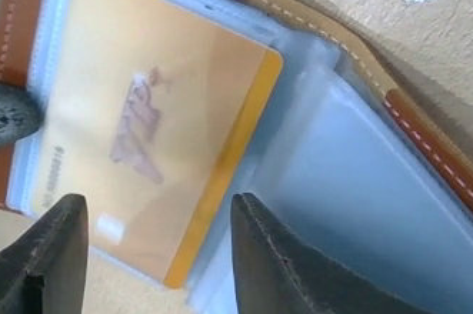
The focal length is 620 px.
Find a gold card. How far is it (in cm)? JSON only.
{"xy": [163, 80], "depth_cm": 15.0}
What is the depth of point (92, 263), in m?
0.239
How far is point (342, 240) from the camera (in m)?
0.128
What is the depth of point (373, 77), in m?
0.128
